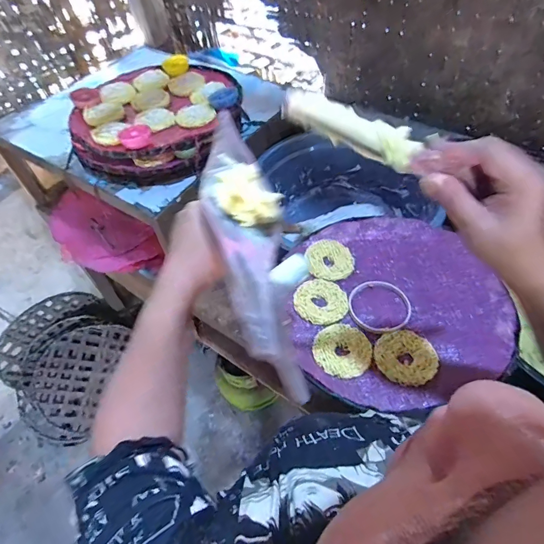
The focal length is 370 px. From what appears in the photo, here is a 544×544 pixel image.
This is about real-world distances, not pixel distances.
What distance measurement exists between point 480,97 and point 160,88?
75.8cm

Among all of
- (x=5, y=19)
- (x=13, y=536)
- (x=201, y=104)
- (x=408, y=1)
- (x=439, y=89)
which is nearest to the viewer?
(x=201, y=104)

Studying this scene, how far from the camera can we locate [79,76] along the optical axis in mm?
1249

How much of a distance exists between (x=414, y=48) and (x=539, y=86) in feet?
0.961

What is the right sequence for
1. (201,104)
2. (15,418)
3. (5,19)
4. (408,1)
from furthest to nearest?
(15,418) → (5,19) → (408,1) → (201,104)

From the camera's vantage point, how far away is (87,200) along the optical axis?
875mm

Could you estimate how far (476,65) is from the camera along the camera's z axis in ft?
2.810

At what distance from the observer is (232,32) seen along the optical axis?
145.1cm

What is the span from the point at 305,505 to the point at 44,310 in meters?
1.402

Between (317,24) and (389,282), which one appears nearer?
(389,282)

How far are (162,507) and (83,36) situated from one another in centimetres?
144.5

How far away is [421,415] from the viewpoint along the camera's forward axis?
1.507ft

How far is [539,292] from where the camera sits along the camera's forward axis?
0.289 metres

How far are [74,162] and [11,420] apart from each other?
124.4 cm

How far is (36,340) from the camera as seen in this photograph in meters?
1.349

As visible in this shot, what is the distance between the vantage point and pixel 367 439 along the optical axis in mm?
329

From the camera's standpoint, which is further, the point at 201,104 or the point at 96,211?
the point at 96,211

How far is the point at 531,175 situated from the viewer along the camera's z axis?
0.263 metres

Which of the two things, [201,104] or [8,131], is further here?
[8,131]

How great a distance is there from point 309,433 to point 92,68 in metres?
1.409

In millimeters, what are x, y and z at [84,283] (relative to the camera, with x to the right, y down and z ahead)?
(-732, 44, 1446)

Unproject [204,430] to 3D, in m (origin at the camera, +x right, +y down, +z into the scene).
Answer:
(-0.248, 0.586, 1.370)

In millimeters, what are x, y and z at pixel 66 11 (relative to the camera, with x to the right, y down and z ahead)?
(-639, -811, 1150)
